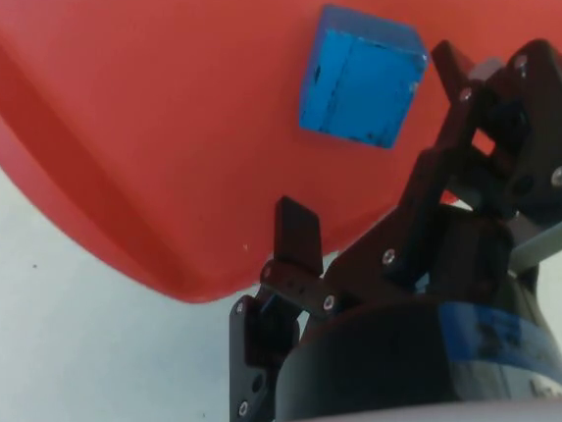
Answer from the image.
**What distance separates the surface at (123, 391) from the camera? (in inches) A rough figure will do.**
About 19 in from the camera.

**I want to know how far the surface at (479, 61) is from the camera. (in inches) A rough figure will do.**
It's roughly 13 in from the lens.

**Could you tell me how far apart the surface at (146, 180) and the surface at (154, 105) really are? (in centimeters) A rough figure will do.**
The distance is about 5 cm.

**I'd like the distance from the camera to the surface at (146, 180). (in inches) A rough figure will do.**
About 15 in from the camera.

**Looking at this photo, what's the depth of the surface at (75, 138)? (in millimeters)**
The depth is 354 mm.

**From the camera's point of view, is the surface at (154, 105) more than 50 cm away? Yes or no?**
no

